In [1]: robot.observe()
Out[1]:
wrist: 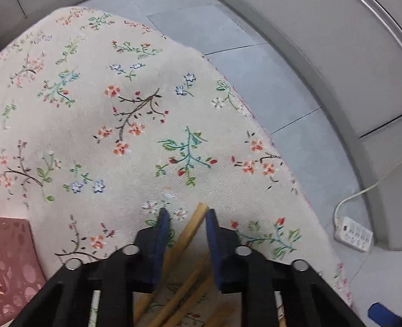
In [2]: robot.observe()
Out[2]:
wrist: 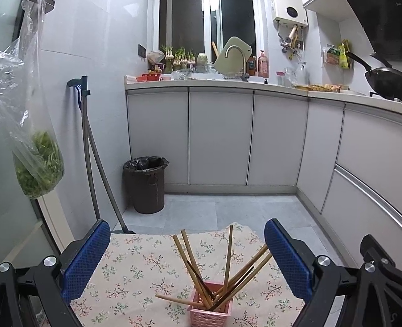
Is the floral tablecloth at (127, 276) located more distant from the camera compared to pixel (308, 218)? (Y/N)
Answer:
N
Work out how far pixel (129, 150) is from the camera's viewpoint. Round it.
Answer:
approximately 1.21 m
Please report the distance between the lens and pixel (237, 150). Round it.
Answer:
approximately 1.23 m
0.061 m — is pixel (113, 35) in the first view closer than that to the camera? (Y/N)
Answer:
N
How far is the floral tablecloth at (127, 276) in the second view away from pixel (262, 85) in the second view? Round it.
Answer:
approximately 1.17 m
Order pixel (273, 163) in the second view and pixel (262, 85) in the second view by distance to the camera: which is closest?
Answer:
pixel (262, 85) in the second view
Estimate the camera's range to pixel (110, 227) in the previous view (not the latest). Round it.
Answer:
approximately 0.11 m
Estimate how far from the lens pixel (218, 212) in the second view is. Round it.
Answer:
approximately 1.17 m
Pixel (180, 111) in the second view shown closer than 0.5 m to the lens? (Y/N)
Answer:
N
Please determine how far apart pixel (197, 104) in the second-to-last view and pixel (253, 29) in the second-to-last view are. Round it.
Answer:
approximately 0.68 m
